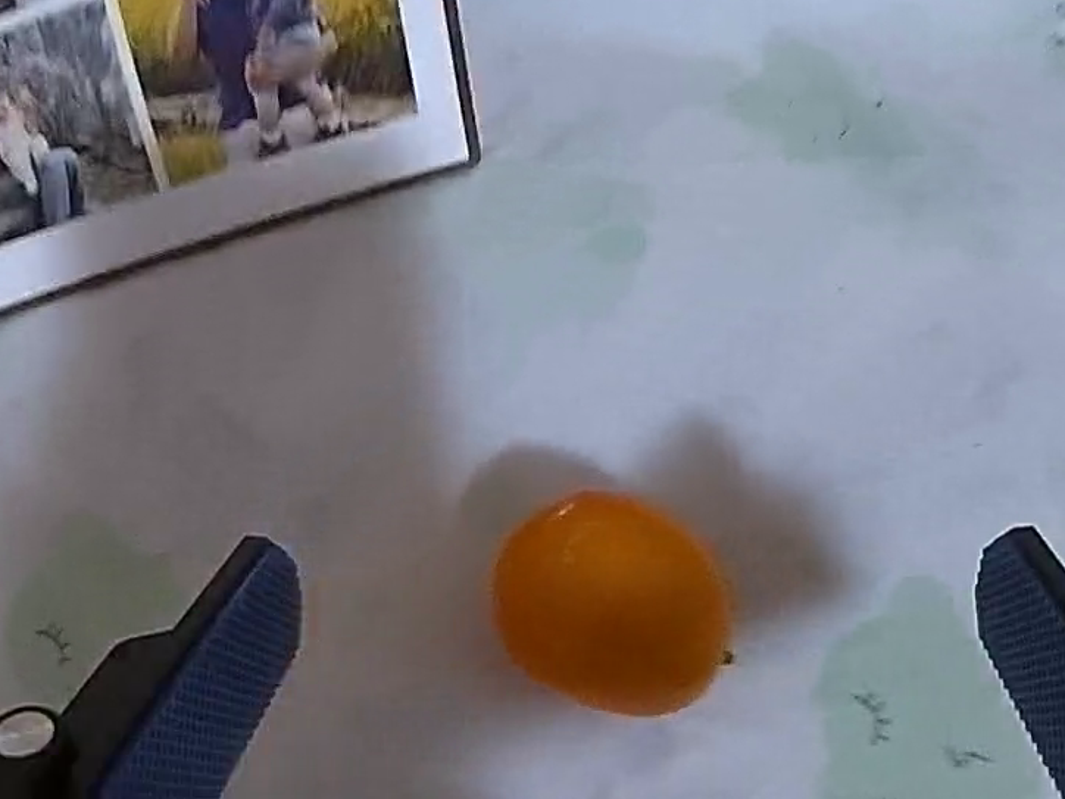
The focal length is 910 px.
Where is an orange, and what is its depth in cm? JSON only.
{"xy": [611, 604], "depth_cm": 13.4}
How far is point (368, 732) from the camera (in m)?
0.14
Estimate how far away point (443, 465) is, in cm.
18.0
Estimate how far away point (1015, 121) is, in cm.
26.5
